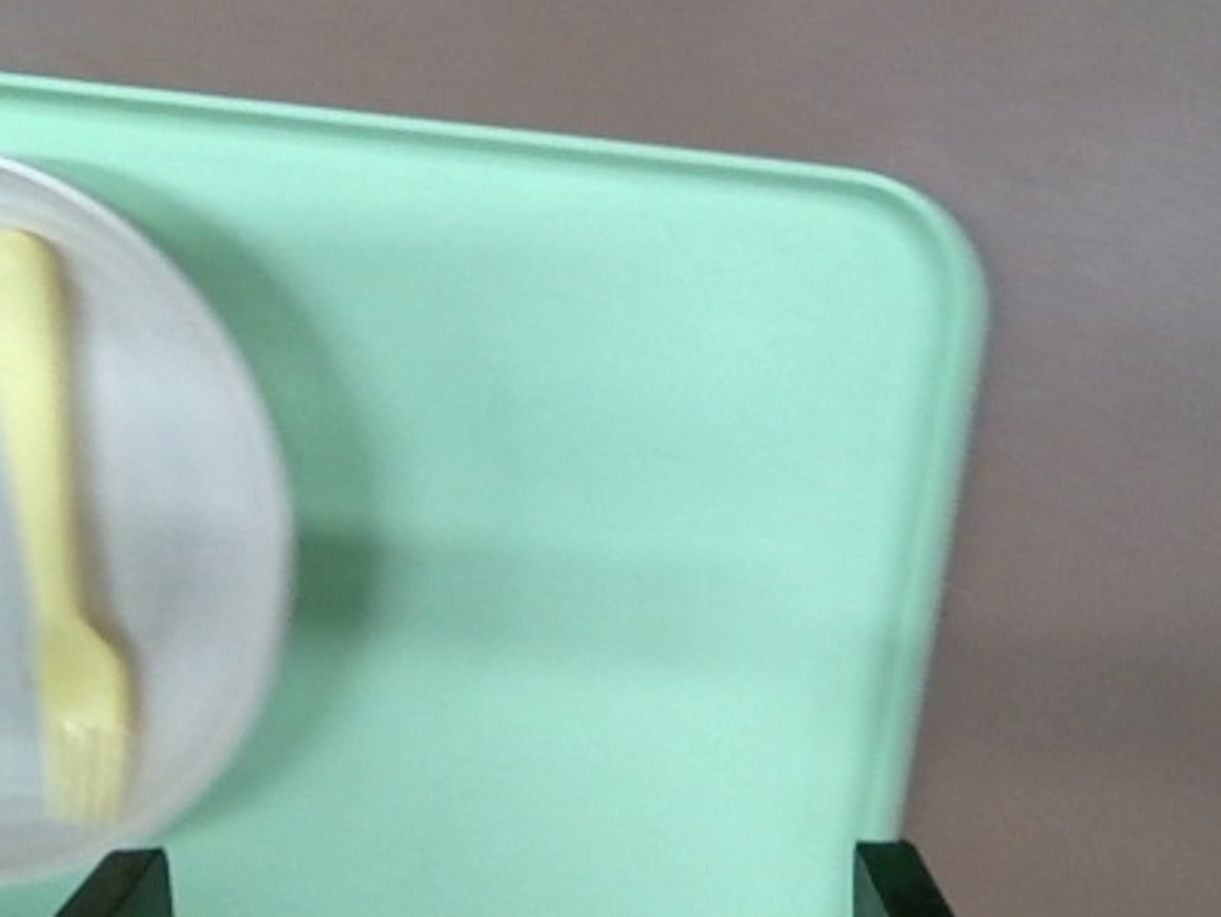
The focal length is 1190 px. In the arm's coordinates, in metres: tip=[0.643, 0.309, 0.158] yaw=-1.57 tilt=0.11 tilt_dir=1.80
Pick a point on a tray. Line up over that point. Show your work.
Tray: at (590, 621)
Where the gripper would land: (607, 582)
Offset right in the picture ≈ -0.005 m
Offset up in the picture ≈ -0.011 m
Picture right, in the arm's axes = (cos(yaw), sin(yaw)) = (cos(-1.57), sin(-1.57)) = (0.001, -1.000)
Picture up, in the arm's axes = (-sin(yaw), cos(yaw)) = (1.000, 0.001)
Move = offset right * picture right + offset up * picture up = -0.005 * (0.001, -1.000) + (-0.011) * (1.000, 0.001) = (-0.011, 0.005) m
Goal = tip + move = (0.643, 0.309) + (-0.011, 0.005) = (0.632, 0.314) m
Distance to move = sqrt((-0.011)^2 + 0.005^2) = 0.012 m
Lined up to begin with (within 0.02 m)? 0.012 < 0.02, so yes
